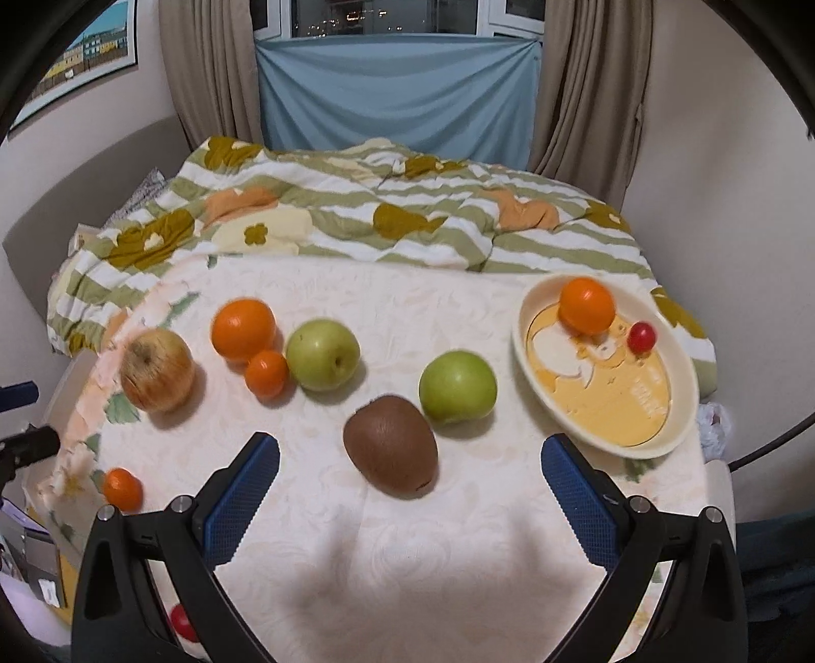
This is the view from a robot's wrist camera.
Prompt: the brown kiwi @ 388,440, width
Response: 5.1 cm

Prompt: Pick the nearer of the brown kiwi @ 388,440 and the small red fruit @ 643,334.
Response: the brown kiwi

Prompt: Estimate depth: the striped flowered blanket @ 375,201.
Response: 72.6 cm

